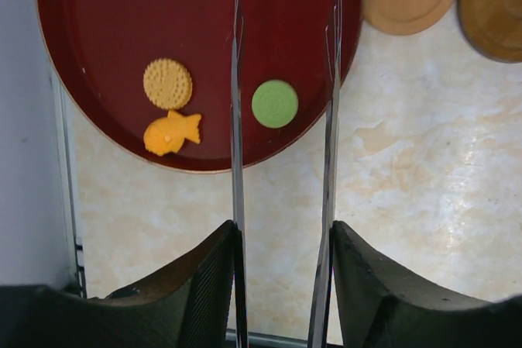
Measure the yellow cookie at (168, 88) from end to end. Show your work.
Real span ≈ 4.7 cm
Edges: (168, 59), (168, 109)
Span in pixels = 109 - 59 = 50 px
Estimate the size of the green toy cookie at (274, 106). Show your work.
Real span ≈ 4.5 cm
Edges: (274, 80), (274, 128)
Span in pixels = 128 - 80 = 48 px
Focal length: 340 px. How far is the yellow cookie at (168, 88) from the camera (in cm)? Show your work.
Distance = focal length · real span / span in pixels = 340 · 4.7 / 50 = 32.0 cm
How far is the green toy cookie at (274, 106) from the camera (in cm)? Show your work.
Distance = focal length · real span / span in pixels = 340 · 4.5 / 48 = 31.9 cm
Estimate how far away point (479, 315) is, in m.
0.042
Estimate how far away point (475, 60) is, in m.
0.300
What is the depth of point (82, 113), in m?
0.331
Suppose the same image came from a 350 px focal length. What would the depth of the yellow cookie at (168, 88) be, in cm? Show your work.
Distance = focal length · real span / span in pixels = 350 · 4.7 / 50 = 32.9 cm
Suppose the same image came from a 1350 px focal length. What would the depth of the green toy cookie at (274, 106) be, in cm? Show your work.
Distance = focal length · real span / span in pixels = 1350 · 4.5 / 48 = 126.6 cm
